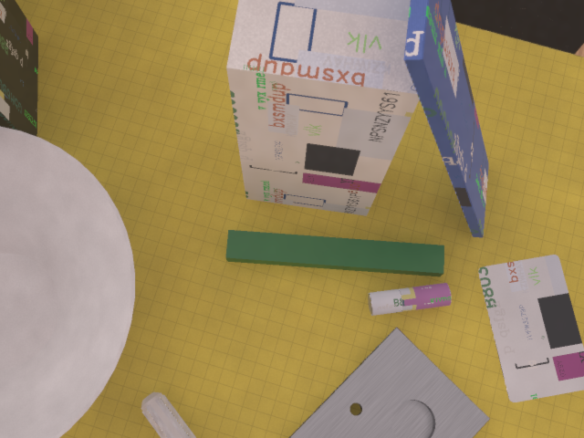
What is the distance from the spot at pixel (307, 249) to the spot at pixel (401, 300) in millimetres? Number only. 66
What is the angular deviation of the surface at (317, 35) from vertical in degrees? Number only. 90
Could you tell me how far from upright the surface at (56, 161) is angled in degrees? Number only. 40
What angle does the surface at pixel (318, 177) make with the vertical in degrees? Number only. 0
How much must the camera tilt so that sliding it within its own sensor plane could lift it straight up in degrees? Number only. 75
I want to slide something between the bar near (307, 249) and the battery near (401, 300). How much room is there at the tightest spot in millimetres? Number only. 5
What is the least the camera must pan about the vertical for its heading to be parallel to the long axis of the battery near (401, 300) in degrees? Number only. 79
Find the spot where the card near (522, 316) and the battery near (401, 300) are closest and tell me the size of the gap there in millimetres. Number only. 23
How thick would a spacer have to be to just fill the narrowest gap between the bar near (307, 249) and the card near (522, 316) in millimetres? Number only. 25
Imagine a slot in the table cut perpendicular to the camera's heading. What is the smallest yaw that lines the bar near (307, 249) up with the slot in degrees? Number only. 4
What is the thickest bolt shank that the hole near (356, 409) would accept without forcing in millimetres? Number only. 8
